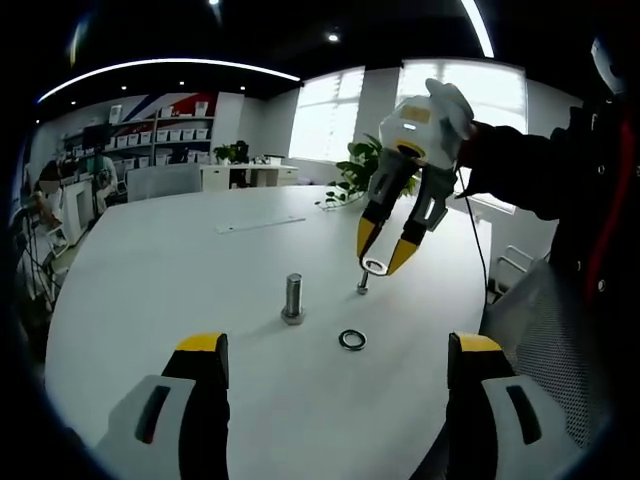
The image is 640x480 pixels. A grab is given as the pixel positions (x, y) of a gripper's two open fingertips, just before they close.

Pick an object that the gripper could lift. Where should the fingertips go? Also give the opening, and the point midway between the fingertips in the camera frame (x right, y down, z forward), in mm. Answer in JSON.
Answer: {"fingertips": [[273, 298], [311, 295]], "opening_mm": 50, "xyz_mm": [-47, 67, 256]}

